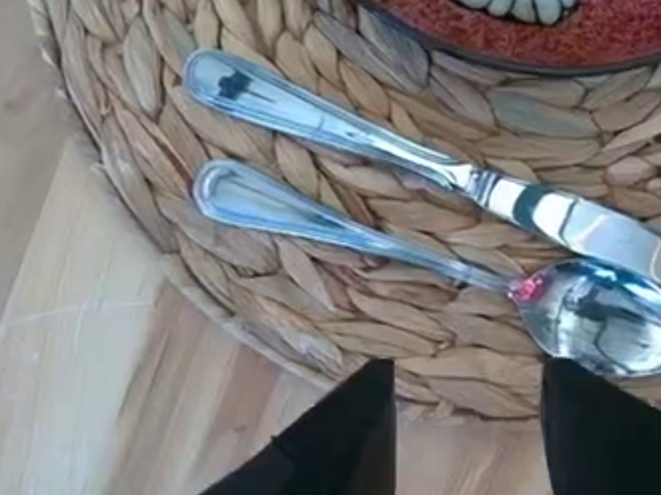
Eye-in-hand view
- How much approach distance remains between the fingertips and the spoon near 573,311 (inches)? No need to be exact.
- 4 in
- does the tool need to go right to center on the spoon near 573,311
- Yes
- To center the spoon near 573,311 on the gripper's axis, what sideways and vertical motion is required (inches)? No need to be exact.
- 2 in to the right and 1 in down
